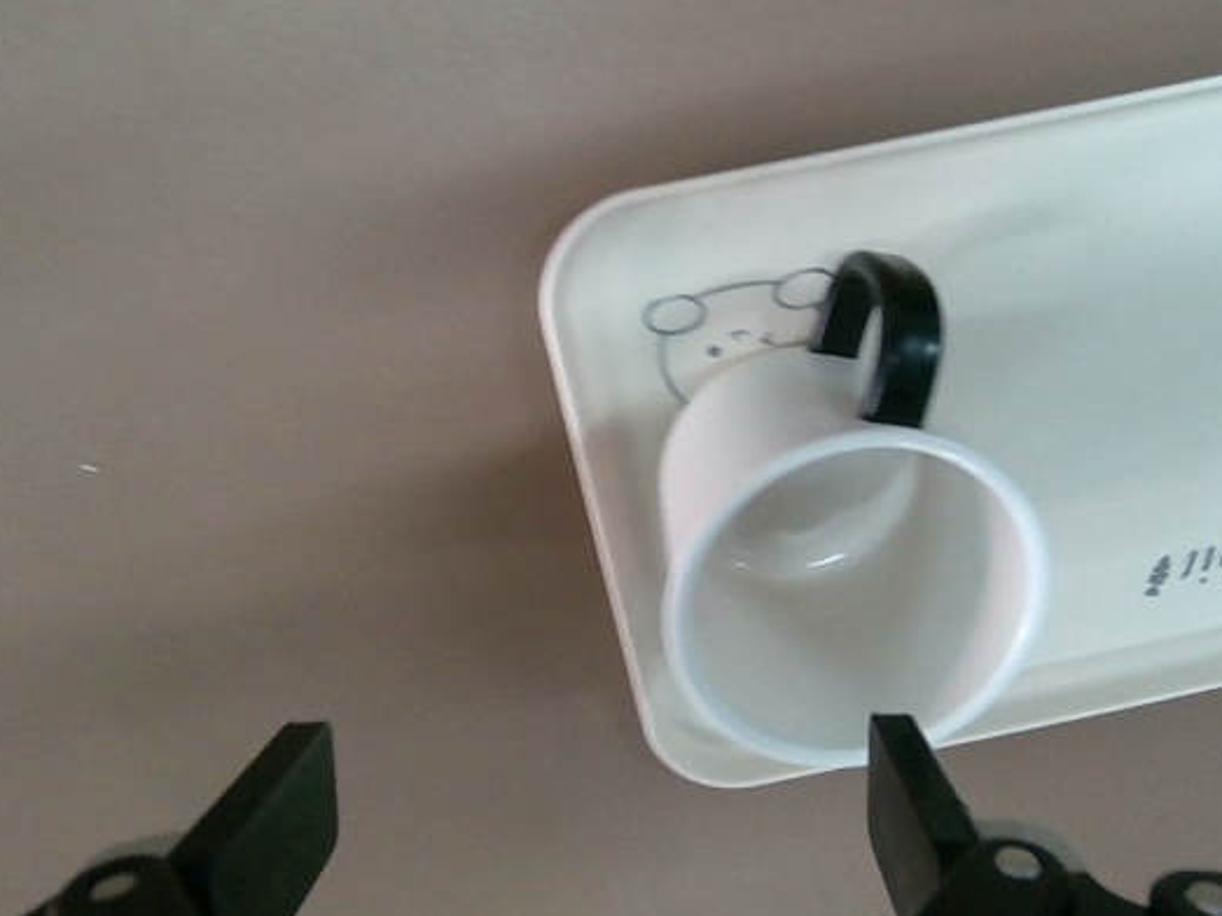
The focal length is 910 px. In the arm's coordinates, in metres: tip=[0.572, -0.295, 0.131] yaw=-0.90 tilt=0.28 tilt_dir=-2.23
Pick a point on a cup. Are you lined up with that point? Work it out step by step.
Cup: pixel (856, 561)
Where the gripper would land: (601, 444)
Offset right in the picture ~ 0.086 m
Offset up in the picture ~ -0.049 m
Picture right, in the arm's axes = (cos(yaw), sin(yaw)) = (cos(-0.90), sin(-0.90)) = (0.622, -0.783)
Picture up, in the arm's axes = (-sin(yaw), cos(yaw)) = (0.783, 0.622)
Move = offset right * picture right + offset up * picture up = 0.086 * (0.622, -0.783) + (-0.049) * (0.783, 0.622) = (0.015, -0.098) m
New position = tip + move = (0.572, -0.295) + (0.015, -0.098) = (0.587, -0.393) m
Distance to move = sqrt(0.015**2 + (-0.098)**2) = 0.099 m
Lined up (within 0.02 m)? 0.099 >= 0.02, so no
